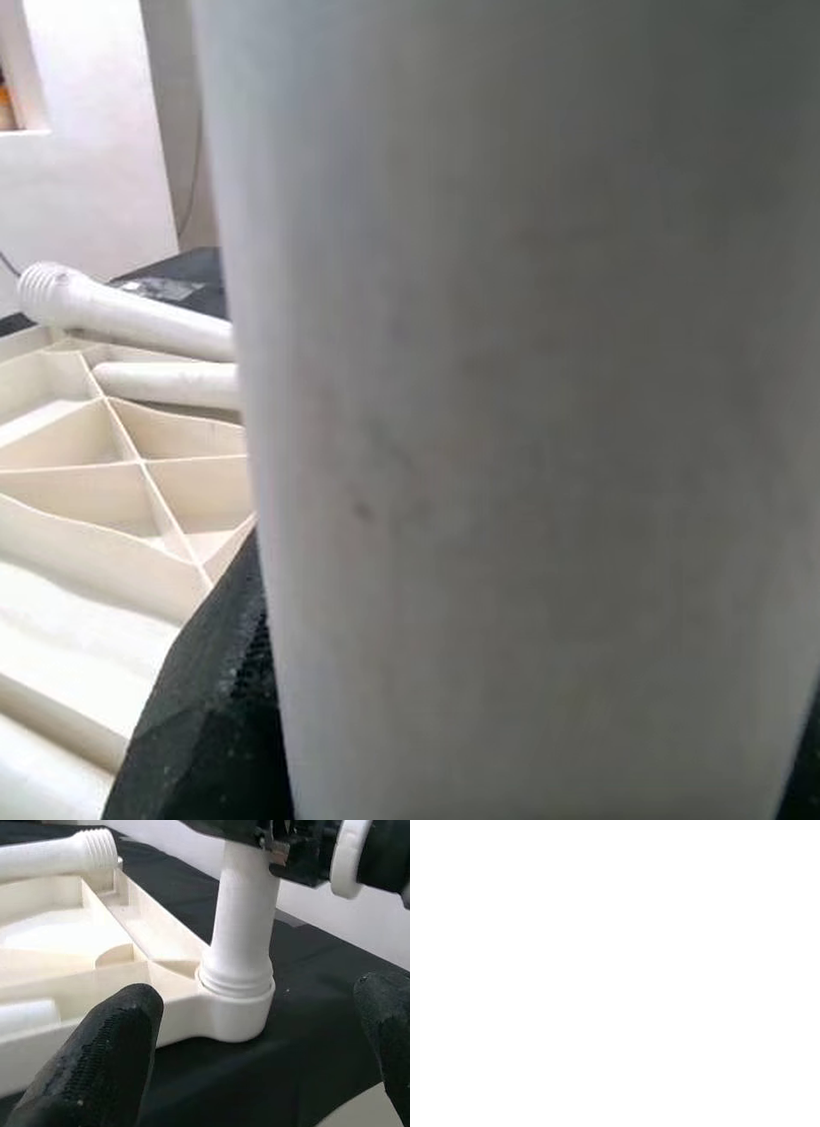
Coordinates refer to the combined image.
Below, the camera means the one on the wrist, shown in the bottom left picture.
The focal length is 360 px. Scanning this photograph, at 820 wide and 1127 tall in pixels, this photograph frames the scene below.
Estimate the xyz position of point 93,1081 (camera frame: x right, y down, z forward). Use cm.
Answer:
(-1.9, 1.9, 6.7)

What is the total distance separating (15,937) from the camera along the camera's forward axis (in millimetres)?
366

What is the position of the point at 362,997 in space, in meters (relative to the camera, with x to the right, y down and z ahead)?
(0.039, 0.006, 0.088)

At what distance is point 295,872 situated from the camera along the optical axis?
0.18m

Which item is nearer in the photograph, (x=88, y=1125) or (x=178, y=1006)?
(x=88, y=1125)

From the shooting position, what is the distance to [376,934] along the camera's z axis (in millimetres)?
429

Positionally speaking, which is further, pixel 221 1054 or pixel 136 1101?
pixel 221 1054

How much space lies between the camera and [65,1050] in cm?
7.2

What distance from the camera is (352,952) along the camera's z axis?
1.369ft

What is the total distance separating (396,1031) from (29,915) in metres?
0.41

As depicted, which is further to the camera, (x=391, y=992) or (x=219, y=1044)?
(x=219, y=1044)

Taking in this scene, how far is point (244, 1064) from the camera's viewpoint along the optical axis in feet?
0.81

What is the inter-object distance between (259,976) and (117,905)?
28.0cm

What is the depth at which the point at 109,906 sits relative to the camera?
1.520ft

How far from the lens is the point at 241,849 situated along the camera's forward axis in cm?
19.6

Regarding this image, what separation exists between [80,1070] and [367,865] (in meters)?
0.14

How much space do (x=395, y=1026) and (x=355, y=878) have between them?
0.11 m
